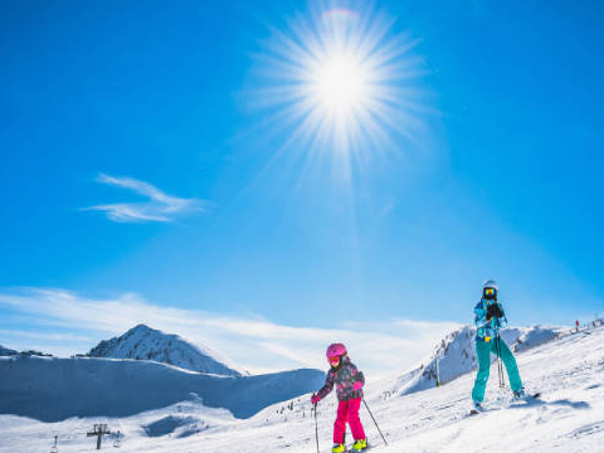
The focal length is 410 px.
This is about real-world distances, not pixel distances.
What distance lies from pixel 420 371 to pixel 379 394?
34235 millimetres

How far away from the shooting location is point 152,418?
6212 cm

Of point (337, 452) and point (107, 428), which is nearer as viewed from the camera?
point (337, 452)

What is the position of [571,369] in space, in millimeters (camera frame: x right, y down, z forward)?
(6582, 3486, 9181)

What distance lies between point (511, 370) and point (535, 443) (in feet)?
11.4

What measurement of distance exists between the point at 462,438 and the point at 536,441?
3.72ft

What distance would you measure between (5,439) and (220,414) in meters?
29.4

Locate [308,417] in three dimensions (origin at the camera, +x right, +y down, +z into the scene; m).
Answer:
(0.46, 8.61, 18.41)

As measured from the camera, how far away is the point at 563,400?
5366mm

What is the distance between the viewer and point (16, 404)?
63033 mm

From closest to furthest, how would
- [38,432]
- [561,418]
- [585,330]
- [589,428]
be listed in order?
1. [589,428]
2. [561,418]
3. [585,330]
4. [38,432]

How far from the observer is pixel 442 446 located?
481 centimetres

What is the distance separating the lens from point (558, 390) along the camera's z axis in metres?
6.58

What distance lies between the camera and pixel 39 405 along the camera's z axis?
63.9m

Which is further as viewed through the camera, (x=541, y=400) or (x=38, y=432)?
(x=38, y=432)

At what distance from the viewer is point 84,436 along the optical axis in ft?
164

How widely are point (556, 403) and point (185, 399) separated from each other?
247 feet

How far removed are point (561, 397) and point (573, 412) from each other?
1316mm

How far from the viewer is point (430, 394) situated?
13.4m

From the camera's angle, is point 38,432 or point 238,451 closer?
point 238,451

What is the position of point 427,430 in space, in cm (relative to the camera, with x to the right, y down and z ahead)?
(203, 327, 631)

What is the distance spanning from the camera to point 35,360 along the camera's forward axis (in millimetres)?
72773

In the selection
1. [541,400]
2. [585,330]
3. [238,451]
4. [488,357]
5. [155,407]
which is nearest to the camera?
[541,400]
